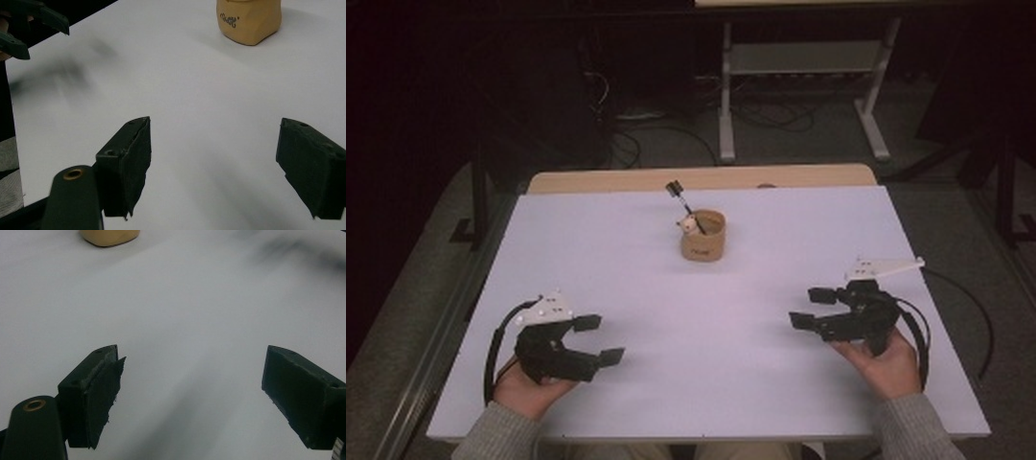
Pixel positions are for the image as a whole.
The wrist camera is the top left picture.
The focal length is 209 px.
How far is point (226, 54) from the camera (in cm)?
26.5
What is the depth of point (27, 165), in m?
0.24
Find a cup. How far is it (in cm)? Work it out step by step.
Location: (249, 19)
Endpoints: (218, 23), (280, 23)
Size in pixels = 280 - 218 = 62 px
Real size ≈ 7.8 cm
Depth = focal length × real size / size in pixels = 209 × 7.8 / 62 = 26.3 cm
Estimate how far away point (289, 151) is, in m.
0.09
